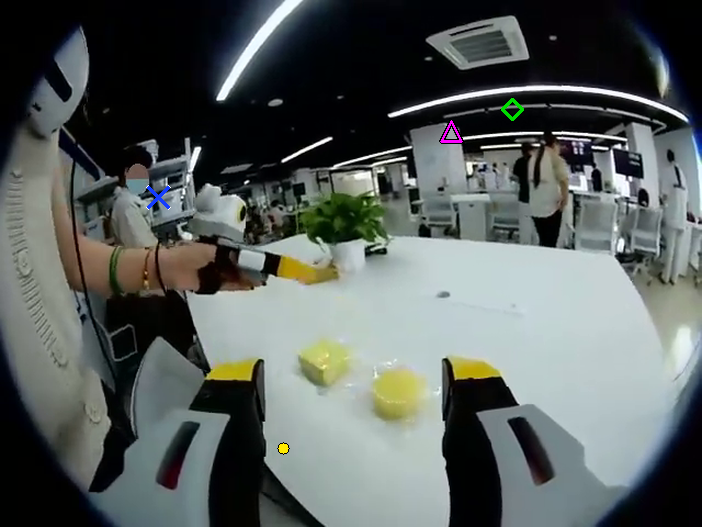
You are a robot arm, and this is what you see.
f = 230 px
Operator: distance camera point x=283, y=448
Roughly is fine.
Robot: ~252 millimetres.
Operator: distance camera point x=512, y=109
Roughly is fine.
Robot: ~3494 millimetres.
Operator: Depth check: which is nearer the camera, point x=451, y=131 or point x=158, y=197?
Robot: Point x=158, y=197.
